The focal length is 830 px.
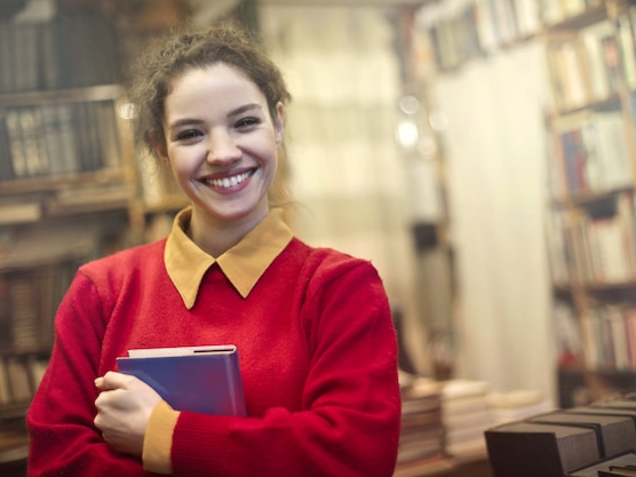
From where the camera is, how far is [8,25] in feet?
9.38

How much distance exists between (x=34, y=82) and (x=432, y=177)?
2.10 metres

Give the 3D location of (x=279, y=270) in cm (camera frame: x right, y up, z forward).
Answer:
(-6, -5, 125)

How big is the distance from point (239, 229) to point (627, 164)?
7.08 feet

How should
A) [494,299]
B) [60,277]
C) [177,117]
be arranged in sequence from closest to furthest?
[177,117] < [60,277] < [494,299]

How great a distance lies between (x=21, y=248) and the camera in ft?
9.60

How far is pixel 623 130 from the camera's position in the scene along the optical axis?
9.88ft

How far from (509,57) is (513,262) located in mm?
901

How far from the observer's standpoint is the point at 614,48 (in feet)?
9.85

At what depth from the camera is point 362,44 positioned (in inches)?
163

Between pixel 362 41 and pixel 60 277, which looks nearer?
pixel 60 277

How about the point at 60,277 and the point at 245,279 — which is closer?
the point at 245,279

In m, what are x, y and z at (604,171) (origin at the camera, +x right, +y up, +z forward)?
(1.09, 0.26, 3.15)

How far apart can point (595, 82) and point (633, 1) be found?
1.58 feet

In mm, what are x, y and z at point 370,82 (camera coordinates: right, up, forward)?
(260, 776, 4119)

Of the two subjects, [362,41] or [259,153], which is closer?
[259,153]

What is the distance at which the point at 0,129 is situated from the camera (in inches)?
111

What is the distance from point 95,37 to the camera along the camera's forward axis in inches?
122

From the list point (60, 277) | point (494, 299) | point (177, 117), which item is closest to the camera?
point (177, 117)

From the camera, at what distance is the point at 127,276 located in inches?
50.7

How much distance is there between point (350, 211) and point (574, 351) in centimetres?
128

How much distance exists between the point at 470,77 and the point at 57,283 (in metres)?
2.10

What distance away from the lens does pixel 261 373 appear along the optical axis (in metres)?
1.16
